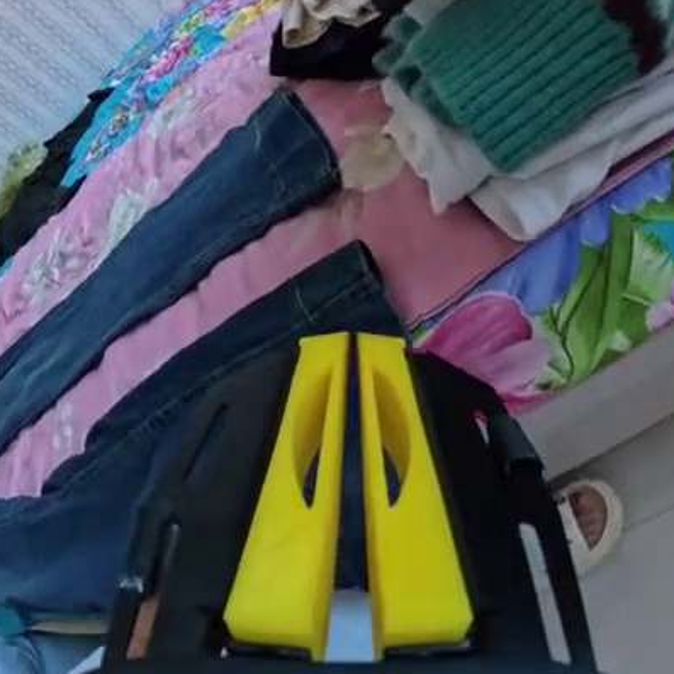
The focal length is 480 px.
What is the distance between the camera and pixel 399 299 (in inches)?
13.78

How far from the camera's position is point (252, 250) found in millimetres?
472

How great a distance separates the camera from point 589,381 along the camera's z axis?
331 mm

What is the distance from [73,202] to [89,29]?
1423mm

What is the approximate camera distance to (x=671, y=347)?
0.330 m

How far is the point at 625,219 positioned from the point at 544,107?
4.31 inches

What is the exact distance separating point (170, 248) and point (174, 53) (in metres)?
1.063

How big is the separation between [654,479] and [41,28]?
2.719m

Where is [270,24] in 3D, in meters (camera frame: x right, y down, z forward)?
(-0.136, -0.633, 0.844)

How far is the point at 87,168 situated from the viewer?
1.173 meters

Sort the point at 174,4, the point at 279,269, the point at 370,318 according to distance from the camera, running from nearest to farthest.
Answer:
1. the point at 370,318
2. the point at 279,269
3. the point at 174,4

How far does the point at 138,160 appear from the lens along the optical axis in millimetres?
860

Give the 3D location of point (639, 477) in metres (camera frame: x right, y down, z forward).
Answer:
(0.510, 0.237, 0.688)

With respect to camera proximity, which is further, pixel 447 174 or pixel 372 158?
pixel 372 158

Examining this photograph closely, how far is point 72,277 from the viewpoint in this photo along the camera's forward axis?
83.6 cm

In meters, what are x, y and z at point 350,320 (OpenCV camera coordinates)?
(0.010, -0.012, 0.342)

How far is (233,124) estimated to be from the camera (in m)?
0.690

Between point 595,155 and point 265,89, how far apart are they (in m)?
0.566

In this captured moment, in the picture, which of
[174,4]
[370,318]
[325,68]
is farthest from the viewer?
[174,4]

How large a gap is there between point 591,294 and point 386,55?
29.8 centimetres

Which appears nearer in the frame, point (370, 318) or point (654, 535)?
point (370, 318)

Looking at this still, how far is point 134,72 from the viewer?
1495 millimetres

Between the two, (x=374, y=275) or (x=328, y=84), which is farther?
(x=328, y=84)
